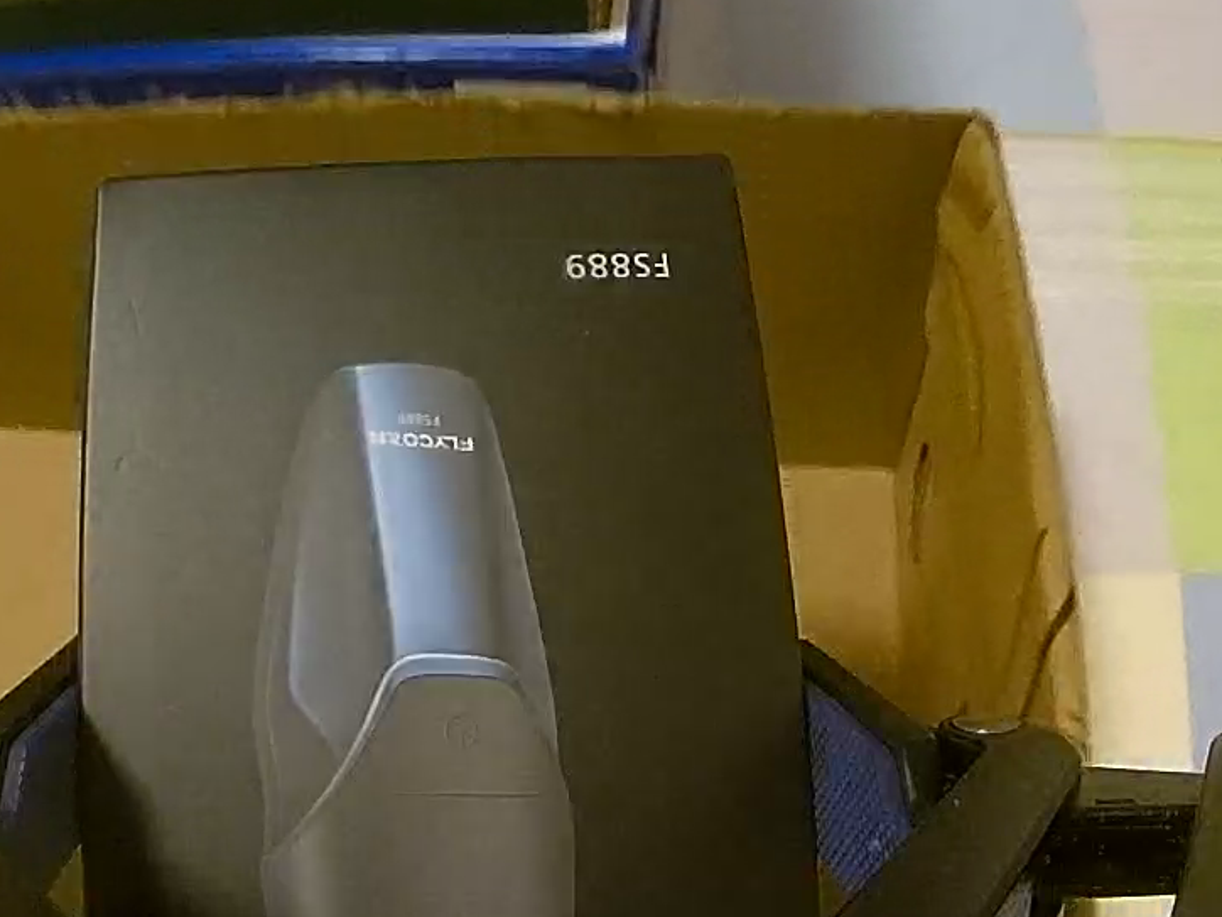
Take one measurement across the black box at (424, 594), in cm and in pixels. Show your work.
True size ≈ 7.1 cm
Opposite edges: (82, 599), (791, 590)
Size in the image = √((791 - 82)² + (599 - 590)²) = 709 px
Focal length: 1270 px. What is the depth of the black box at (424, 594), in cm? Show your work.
Distance from the camera = focal length · true size / size in the image = 1270 · 7.1 / 709 = 12.7 cm
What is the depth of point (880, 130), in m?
0.236
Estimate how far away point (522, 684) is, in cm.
11.7
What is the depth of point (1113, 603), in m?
0.297
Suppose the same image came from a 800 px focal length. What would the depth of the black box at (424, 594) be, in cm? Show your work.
Distance from the camera = focal length · true size / size in the image = 800 · 7.1 / 709 = 8.0 cm
